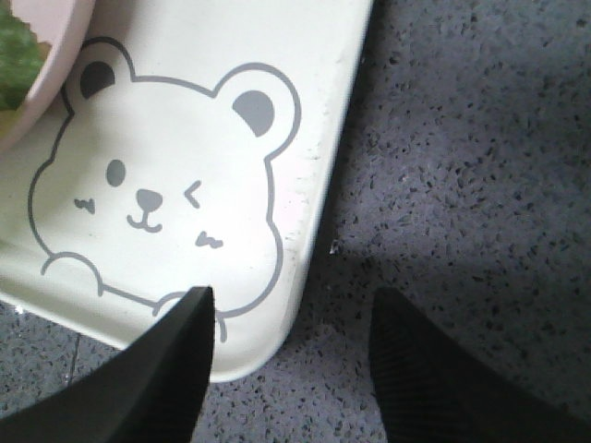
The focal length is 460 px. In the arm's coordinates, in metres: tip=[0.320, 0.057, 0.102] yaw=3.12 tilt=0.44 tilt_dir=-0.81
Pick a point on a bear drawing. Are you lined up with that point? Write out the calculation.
Bear drawing: pixel (158, 185)
Where the gripper would land: (328, 287)
Error right in the image ~ -0.067 m
Error up in the image ~ 0.034 m
Image right, in the arm's axes = (cos(yaw), sin(yaw)) = (cos(3.12), sin(3.12)) = (-1.000, 0.022)
Image up, in the arm's axes = (-sin(yaw), cos(yaw)) = (-0.022, -1.000)
Move = error right * image right + error up * image up = -0.067 * (-1.000, 0.022) + 0.034 * (-0.022, -1.000) = (0.066, -0.035) m
New position = tip + move = (0.320, 0.057) + (0.066, -0.035) = (0.386, 0.022) m
Length of the move = sqrt(0.066**2 + (-0.035)**2) = 0.075 m
Lined up (within 0.02 m)? 0.075 >= 0.02, so no
